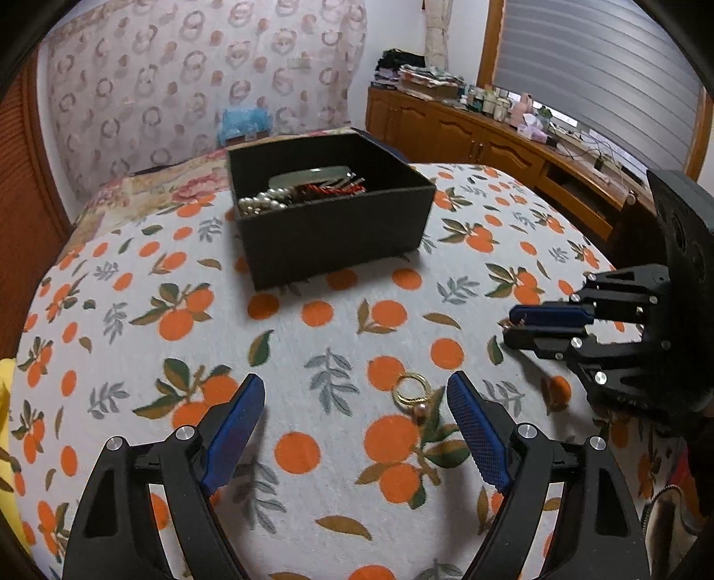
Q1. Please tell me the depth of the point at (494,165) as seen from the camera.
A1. 45.0 inches from the camera.

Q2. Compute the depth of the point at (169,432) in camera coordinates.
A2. 4.2 inches, roughly.

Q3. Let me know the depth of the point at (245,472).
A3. I'd estimate 4.0 inches.

